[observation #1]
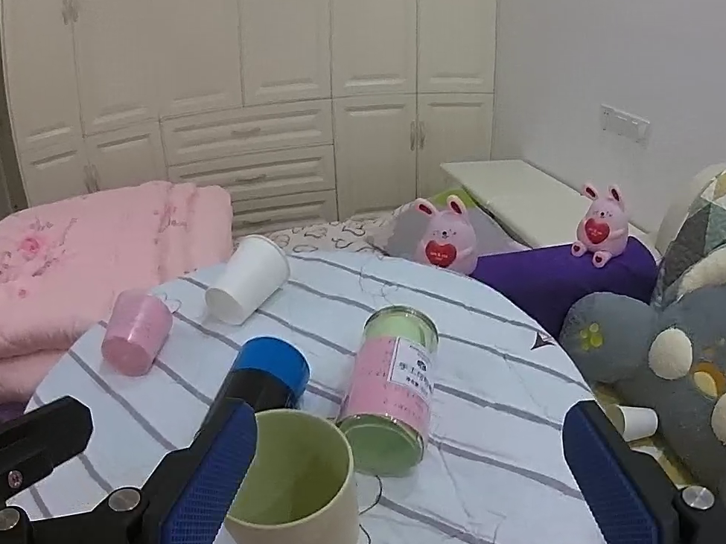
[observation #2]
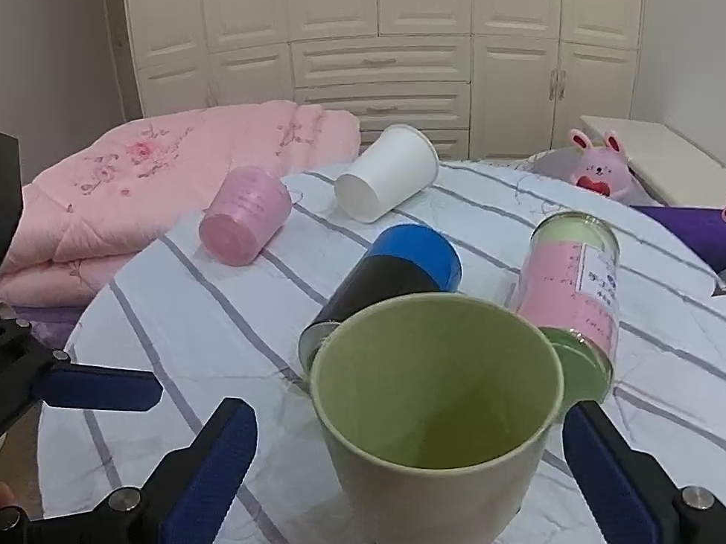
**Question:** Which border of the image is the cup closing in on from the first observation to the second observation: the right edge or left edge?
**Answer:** right edge

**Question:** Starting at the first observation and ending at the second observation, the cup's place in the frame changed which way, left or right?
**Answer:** right

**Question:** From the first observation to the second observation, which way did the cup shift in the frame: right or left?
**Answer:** right

